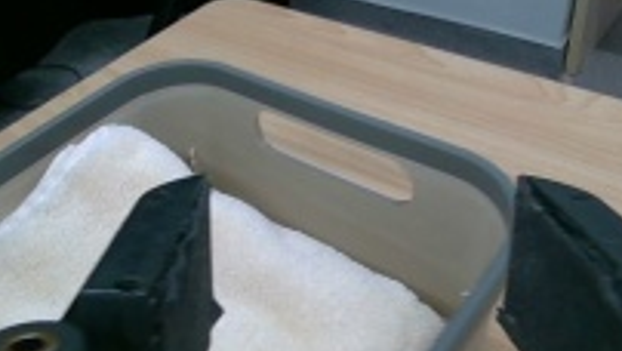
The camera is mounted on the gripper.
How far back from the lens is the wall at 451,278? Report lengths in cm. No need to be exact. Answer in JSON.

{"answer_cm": 27}

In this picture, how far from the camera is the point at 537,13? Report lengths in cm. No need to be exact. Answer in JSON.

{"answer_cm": 139}

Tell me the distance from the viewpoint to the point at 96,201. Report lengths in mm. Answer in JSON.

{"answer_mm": 262}

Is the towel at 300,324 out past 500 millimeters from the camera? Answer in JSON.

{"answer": false}

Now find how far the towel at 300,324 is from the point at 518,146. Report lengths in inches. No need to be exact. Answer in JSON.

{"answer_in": 8}

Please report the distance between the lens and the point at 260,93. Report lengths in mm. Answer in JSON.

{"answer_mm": 295}

